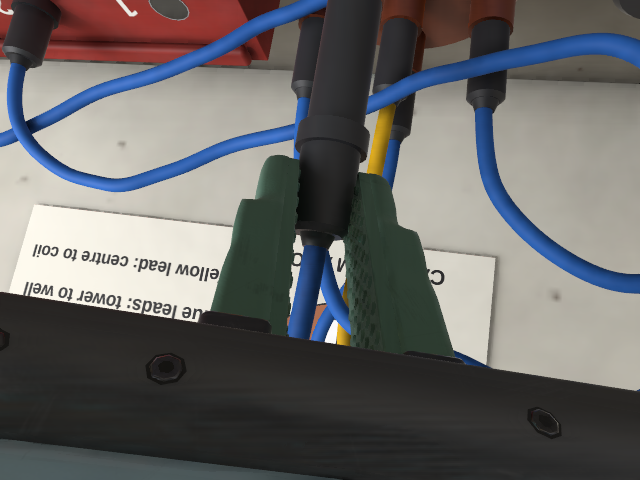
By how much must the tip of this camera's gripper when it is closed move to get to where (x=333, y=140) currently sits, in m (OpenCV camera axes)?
(0.003, -0.014, -0.011)

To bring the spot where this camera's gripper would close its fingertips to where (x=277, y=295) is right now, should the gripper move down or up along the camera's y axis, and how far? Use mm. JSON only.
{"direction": "down", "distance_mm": 26}

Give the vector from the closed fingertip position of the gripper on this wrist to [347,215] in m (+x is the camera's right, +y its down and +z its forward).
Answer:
(0.007, 0.008, -0.010)

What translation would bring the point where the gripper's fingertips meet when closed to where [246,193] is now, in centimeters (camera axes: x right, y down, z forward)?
(-7.2, -3.0, 30.8)

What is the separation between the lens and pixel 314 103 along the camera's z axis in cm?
14.8

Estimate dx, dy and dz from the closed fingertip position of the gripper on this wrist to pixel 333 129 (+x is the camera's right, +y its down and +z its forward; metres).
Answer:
(0.003, -0.017, -0.012)

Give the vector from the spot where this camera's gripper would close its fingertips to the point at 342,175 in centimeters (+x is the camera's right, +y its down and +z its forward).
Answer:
(0.6, -0.4, -1.1)

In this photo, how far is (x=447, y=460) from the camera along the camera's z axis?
2.23 inches

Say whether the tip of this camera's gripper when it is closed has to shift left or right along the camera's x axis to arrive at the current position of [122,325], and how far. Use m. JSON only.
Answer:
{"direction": "left", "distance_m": 0.026}

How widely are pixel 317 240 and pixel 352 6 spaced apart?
75 millimetres

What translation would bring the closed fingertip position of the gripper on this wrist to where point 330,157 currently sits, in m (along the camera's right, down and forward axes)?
(0.002, -0.009, -0.011)

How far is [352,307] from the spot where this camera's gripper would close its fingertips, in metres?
0.046

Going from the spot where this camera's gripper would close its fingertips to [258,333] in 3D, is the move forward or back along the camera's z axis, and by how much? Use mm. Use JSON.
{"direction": "back", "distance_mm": 86}

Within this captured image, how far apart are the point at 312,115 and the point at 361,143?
0.70 inches

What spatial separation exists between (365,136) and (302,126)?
19 millimetres

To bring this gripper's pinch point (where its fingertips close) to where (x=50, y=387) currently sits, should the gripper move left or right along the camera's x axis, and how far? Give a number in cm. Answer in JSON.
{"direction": "left", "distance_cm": 3.1}

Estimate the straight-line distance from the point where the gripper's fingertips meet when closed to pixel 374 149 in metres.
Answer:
0.062

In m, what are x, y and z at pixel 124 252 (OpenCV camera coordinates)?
(-0.191, 0.012, 0.466)

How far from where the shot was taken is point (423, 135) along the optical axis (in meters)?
0.440

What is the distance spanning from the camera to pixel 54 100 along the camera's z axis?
1.739 feet
